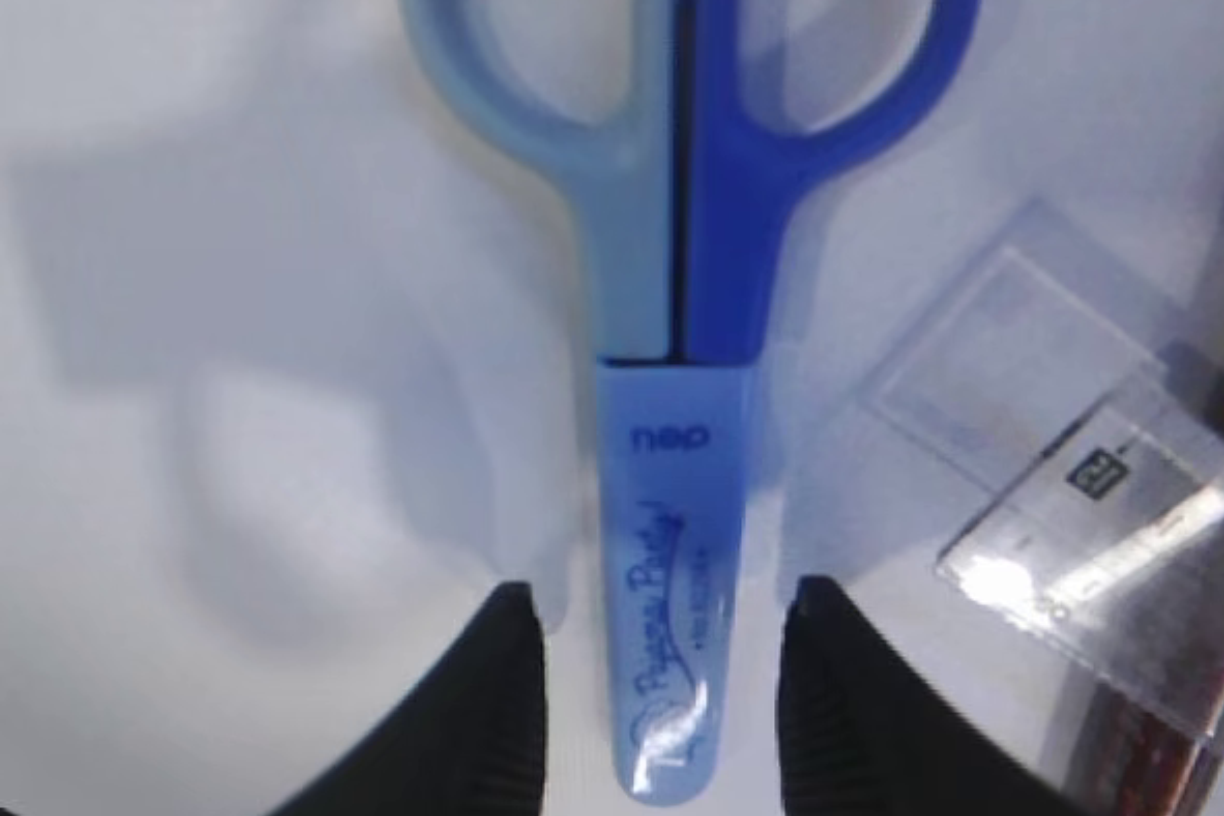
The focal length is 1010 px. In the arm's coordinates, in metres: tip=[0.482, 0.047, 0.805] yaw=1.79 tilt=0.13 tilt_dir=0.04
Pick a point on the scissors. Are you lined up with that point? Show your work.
Scissors: at (674, 396)
Spot straight below the gripper: (657, 600)
Gap right in the image ≈ 0.002 m
Gap up in the image ≈ 0.027 m
Image right, in the arm's axes = (cos(yaw), sin(yaw)) = (cos(1.79), sin(1.79)) = (-0.217, 0.976)
Image up, in the arm's axes = (-sin(yaw), cos(yaw)) = (-0.976, -0.217)
Move = gap right · image right + gap up · image up = 0.002 · (-0.217, 0.976) + 0.027 · (-0.976, -0.217) = (-0.027, -0.004) m
Target = tip + move = (0.482, 0.047) + (-0.027, -0.004) = (0.455, 0.043) m
Distance to move = √((-0.027)² + (-0.004)²) = 0.027 m
Lined up (within 0.02 m)? 0.027 ≥ 0.02, so no
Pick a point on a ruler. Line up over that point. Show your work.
Ruler: at (1129, 539)
Spot straight below the gripper: (657, 600)
Gap right in the image ≈ 0.051 m
Gap up in the image ≈ 0.014 m
Image right, in the arm's axes = (cos(yaw), sin(yaw)) = (cos(1.79), sin(1.79)) = (-0.217, 0.976)
Image up, in the arm's axes = (-sin(yaw), cos(yaw)) = (-0.976, -0.217)
Move = gap right · image right + gap up · image up = 0.051 · (-0.217, 0.976) + 0.014 · (-0.976, -0.217) = (-0.025, 0.047) m
Target = tip + move = (0.482, 0.047) + (-0.025, 0.047) = (0.457, 0.094) m
Distance to move = √((-0.025)² + 0.047²) = 0.053 m
Lined up before the move (within 0.02 m)? 0.053 ≥ 0.02, so no
